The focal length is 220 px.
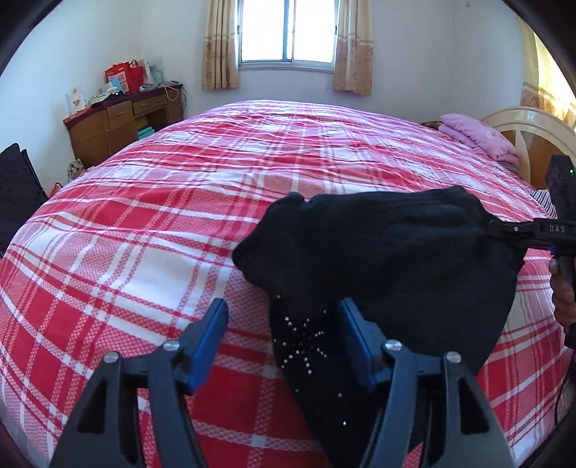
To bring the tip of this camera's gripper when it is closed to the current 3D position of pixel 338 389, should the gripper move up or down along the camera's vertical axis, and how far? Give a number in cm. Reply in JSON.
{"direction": "down", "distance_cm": 3.1}

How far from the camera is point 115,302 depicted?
4.35 inches

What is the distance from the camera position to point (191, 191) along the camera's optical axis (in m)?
0.218

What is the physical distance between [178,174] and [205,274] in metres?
0.178

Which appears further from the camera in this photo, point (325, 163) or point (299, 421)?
point (325, 163)

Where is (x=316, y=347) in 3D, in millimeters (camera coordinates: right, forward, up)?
(17, 97, -49)

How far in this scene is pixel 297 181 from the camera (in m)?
0.252

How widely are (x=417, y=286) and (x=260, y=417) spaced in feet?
0.375

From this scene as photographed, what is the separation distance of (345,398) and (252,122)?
592 mm

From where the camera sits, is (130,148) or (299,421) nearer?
(299,421)

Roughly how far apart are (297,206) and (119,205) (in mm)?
190

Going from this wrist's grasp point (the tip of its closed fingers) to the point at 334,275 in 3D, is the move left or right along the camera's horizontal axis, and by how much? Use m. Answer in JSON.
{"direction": "right", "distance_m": 0.029}

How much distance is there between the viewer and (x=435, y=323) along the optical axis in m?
0.098

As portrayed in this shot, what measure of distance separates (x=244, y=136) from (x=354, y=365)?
0.444 m

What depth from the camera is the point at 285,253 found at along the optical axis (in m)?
0.119

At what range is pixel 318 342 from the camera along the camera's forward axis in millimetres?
98

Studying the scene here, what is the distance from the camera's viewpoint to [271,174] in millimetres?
260

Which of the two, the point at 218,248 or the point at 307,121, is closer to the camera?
the point at 218,248

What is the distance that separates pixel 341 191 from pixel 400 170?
17.3 cm

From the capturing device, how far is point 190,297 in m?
0.127

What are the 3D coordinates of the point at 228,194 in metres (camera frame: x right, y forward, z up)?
(-0.055, 0.220, 0.053)

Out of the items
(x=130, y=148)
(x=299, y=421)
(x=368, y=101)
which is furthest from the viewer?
(x=368, y=101)

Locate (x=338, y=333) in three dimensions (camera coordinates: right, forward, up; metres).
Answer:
(0.028, 0.100, -0.043)

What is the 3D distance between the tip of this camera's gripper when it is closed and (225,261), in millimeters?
50

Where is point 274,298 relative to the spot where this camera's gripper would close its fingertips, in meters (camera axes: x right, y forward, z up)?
(-0.003, -0.022, 0.008)

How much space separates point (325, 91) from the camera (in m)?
1.715

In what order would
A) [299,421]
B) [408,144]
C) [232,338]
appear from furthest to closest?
[408,144] → [232,338] → [299,421]
